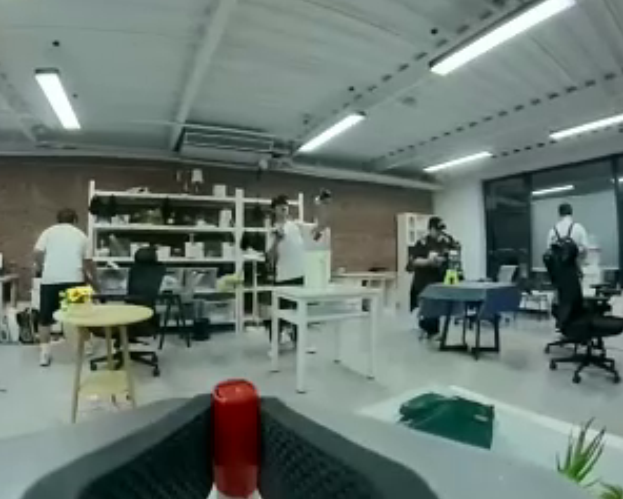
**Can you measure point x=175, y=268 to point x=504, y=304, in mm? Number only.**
3734

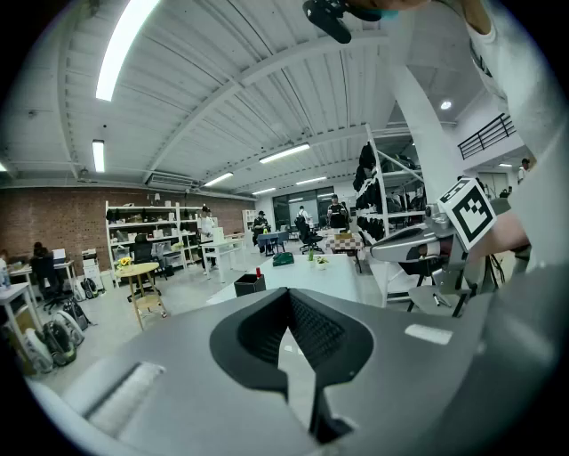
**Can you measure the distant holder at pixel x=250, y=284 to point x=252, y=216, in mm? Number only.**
5220

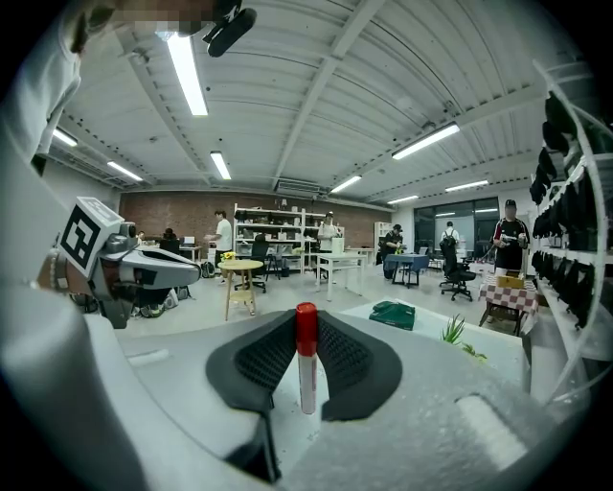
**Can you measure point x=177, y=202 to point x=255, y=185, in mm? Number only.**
2554

